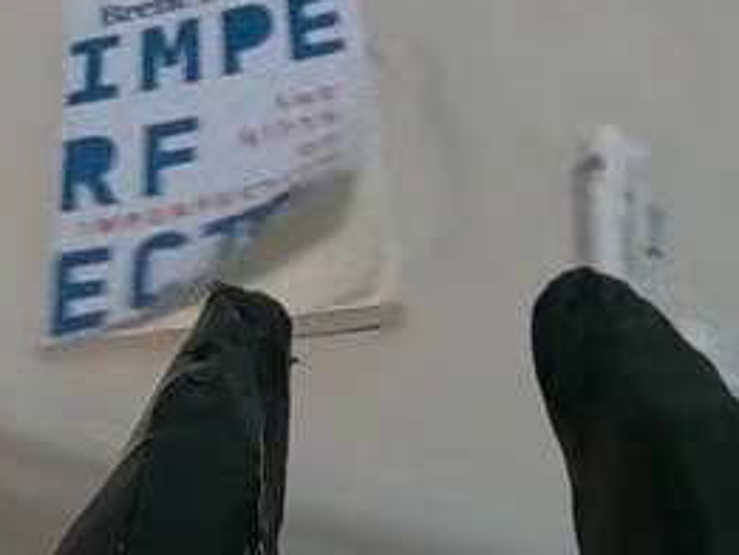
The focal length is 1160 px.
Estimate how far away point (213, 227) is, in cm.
45.9
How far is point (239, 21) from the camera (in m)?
0.53
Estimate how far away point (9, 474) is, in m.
0.46
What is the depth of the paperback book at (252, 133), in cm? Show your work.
Physical size ≈ 14.1 cm
Edge pixels: (60, 140), (376, 129)
Size in pixels = √((376 - 60)² + (140 - 129)²) = 316 px
Depth = focal length × physical size / size in pixels = 1160 × 14.1 / 316 = 51.8 cm
